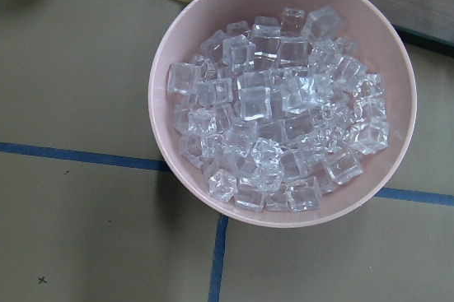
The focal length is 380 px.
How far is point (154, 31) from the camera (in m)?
0.392
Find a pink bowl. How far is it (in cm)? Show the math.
Position in the image: (217, 8)
Edges: (149, 109), (415, 109)
Size in pixels = 415 − 149 = 266 px
True size ≈ 20.4 cm
Distance from the camera = focal length × true size ÷ size in pixels = 380 × 20.4 ÷ 266 = 29.1 cm
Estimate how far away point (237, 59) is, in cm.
32.6
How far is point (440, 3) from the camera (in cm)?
38.5
